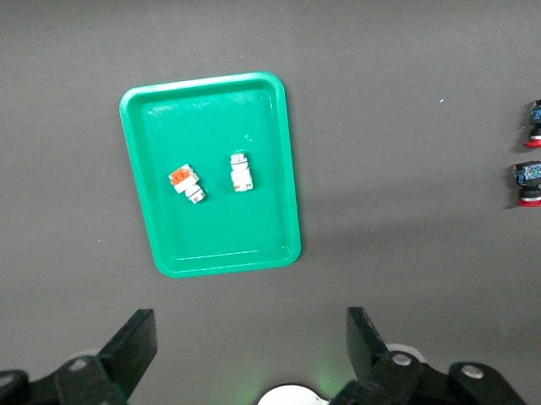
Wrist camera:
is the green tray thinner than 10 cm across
nope

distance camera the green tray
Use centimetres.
55

